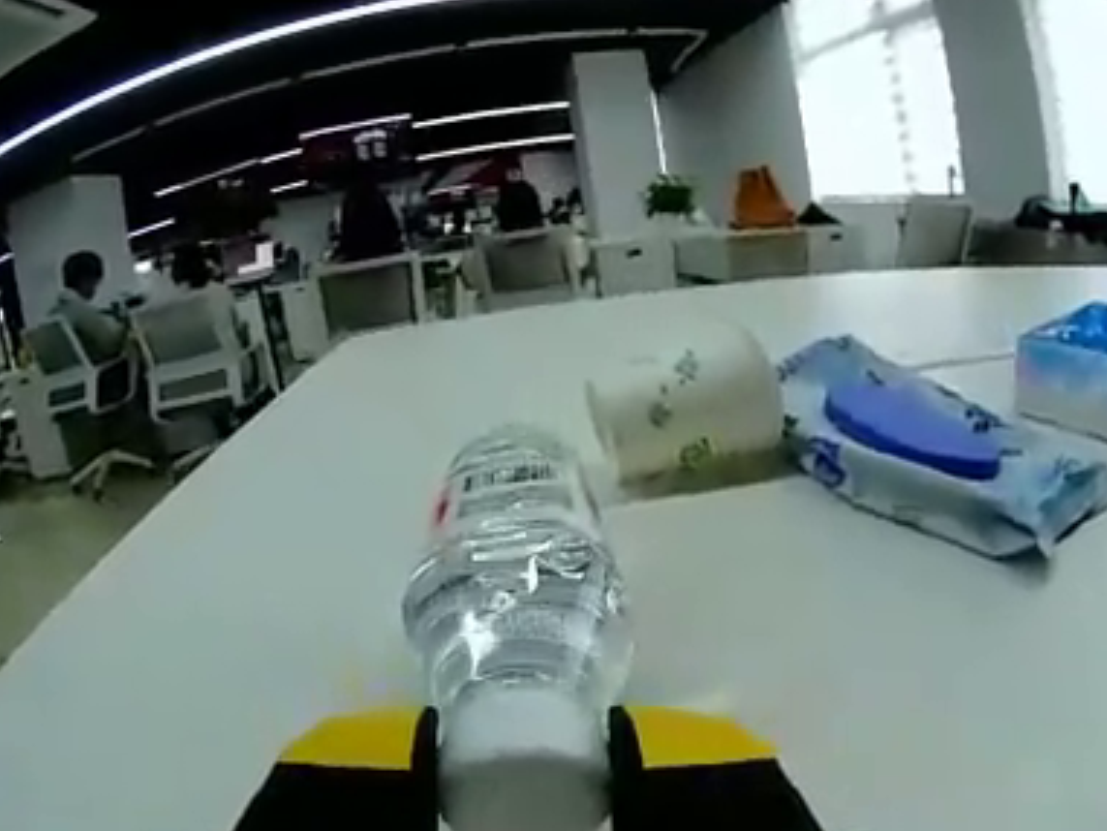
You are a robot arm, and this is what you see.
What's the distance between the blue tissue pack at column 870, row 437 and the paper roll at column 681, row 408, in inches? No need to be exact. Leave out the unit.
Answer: 4
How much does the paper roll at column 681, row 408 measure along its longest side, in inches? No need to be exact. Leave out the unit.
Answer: 4
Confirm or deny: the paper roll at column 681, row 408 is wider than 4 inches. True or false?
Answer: false
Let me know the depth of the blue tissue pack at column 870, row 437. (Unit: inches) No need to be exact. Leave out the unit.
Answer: 10
